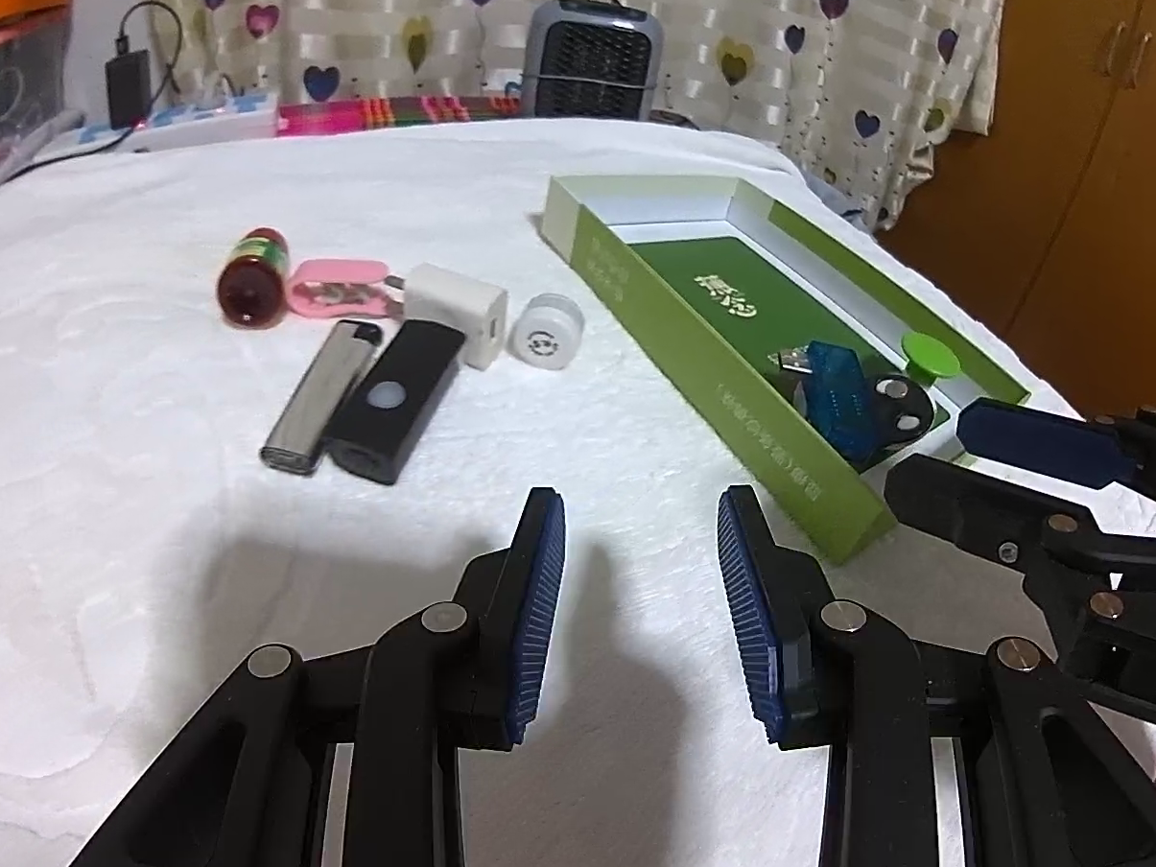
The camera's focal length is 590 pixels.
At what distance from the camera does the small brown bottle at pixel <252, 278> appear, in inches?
~8 in.
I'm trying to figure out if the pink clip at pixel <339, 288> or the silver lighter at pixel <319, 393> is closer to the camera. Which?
The silver lighter.
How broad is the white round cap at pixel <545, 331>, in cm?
~3 cm.
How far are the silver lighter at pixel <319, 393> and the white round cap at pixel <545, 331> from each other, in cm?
~9 cm.
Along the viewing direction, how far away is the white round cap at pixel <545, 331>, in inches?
~9 in.
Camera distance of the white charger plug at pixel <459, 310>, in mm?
~220 mm.
